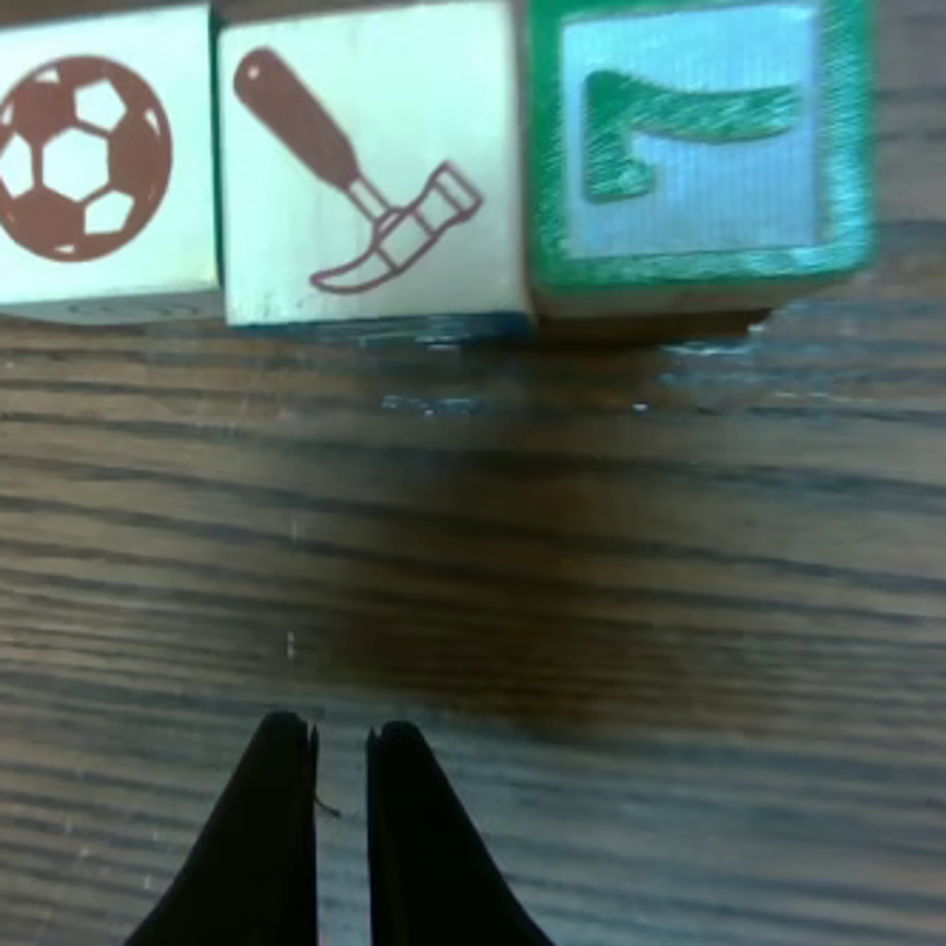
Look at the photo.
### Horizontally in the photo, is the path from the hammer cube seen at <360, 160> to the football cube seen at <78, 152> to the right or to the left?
Left

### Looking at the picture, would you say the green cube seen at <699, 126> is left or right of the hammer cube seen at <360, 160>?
Right

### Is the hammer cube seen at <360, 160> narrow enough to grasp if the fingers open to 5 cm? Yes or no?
Yes

